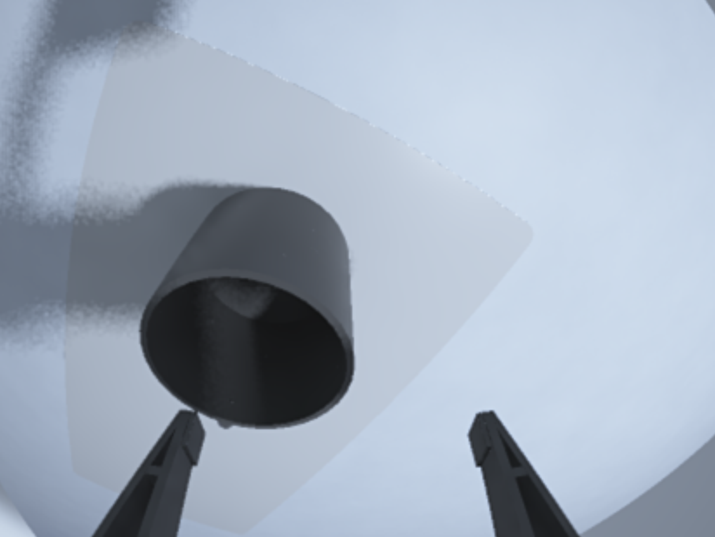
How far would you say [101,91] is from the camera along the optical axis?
0.155 meters

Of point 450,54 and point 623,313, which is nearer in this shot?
point 450,54

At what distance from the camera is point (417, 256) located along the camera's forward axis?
0.214 meters

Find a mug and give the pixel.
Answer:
[254,325]

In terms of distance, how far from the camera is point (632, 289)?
238 millimetres

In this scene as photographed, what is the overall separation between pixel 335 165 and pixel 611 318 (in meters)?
0.235

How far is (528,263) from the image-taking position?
0.727 ft

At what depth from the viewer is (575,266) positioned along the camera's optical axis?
225mm

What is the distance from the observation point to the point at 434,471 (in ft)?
1.131

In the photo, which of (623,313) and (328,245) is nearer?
(328,245)

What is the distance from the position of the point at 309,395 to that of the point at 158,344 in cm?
7.2

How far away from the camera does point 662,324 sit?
261 mm

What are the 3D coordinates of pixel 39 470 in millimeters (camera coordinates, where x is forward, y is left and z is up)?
(374, 468, -301)

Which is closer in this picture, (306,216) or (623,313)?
(306,216)

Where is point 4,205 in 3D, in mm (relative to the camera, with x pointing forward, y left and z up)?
(179, 237, 43)

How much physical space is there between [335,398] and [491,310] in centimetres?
13.1

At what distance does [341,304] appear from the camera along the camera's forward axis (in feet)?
0.469

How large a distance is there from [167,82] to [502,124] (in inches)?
6.63
